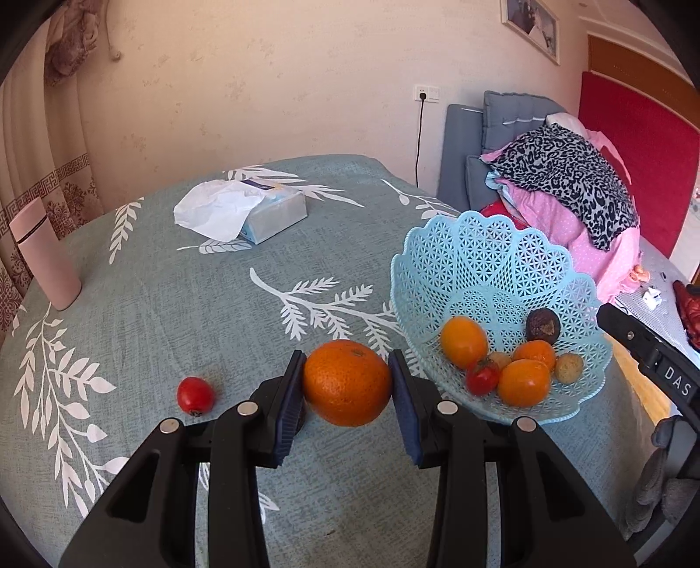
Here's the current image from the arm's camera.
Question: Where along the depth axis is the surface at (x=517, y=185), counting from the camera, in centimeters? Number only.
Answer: 107.3

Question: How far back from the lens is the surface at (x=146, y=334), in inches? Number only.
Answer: 8.4

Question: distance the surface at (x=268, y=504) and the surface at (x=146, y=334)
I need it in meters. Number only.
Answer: 0.197

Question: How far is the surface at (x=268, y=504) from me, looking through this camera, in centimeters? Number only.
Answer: 12.4

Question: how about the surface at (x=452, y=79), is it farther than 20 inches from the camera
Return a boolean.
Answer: True

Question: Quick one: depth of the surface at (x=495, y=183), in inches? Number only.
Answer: 46.5

